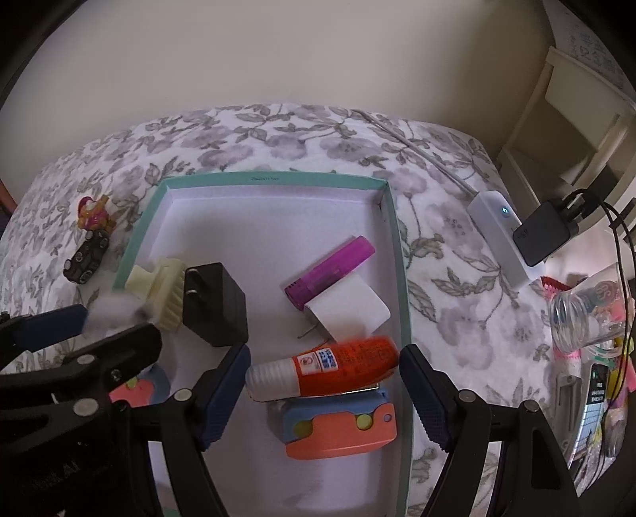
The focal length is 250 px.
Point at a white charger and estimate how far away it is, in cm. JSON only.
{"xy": [350, 310], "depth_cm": 15.6}
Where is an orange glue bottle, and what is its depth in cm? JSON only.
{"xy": [326, 365], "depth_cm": 11.0}
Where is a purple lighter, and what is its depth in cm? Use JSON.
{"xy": [329, 271], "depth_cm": 18.7}
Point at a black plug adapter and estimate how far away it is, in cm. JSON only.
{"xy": [214, 302], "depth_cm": 12.7}
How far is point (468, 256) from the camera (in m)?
0.22
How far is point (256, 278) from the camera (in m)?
0.19
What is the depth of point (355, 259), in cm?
19.4
